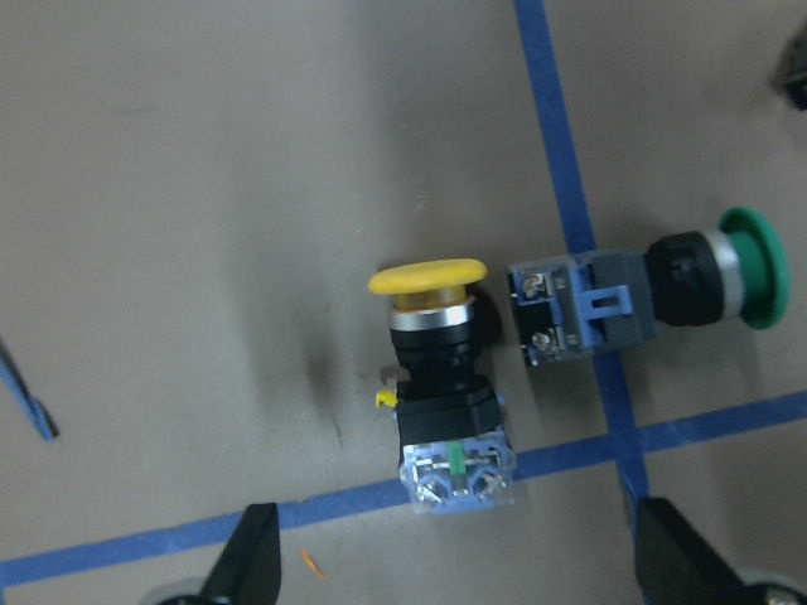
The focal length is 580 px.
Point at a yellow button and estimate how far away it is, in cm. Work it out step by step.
Location: (416, 277)
Edges: (368, 285), (486, 267)
Apparent span = √((486 - 368)² + (285 - 267)²) = 119 px
Physical span ≈ 3.8 cm
Distance = focal length · physical span / apparent span = 580 · 3.8 / 119 = 18.5 cm
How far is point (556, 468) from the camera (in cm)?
21.2
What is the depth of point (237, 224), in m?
0.208
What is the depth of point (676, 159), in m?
0.204
